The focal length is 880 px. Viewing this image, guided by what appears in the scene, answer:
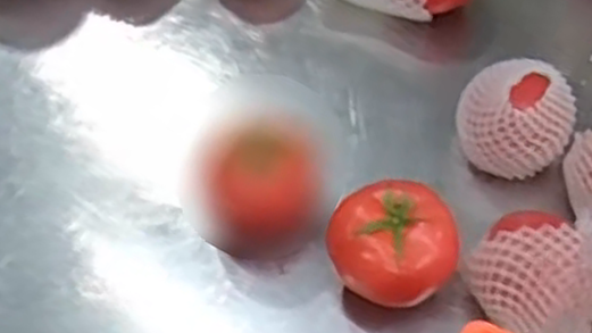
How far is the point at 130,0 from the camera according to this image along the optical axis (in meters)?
0.79

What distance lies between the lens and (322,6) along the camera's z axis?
0.78 meters

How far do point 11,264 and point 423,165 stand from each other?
310mm

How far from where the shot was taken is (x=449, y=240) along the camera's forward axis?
1.884 ft

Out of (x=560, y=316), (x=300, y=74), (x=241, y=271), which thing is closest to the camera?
(x=560, y=316)

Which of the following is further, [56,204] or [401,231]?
[56,204]

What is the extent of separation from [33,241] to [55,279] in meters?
0.04

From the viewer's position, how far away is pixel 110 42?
30.07 inches

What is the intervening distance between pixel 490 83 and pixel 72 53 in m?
0.35

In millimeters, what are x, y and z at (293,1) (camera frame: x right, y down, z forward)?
(-2, -146, 784)

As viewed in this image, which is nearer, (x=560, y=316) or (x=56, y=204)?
(x=560, y=316)

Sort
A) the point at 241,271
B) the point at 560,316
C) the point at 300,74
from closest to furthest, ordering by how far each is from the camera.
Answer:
the point at 560,316
the point at 241,271
the point at 300,74

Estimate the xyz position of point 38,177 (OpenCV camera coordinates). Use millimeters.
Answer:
(-195, 8, 687)

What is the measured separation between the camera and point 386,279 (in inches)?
22.45

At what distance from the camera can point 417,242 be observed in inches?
22.40

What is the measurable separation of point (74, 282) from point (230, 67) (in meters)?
0.22

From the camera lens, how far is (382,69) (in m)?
0.74

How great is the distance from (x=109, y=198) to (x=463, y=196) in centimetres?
26.7

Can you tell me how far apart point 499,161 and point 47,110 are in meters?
0.36

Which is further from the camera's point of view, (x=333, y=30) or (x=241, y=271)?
(x=333, y=30)

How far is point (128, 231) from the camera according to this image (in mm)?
656

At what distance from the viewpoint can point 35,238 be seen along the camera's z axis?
657 mm

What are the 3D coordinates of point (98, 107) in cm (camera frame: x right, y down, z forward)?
(-15.9, -4.8, 72.5)
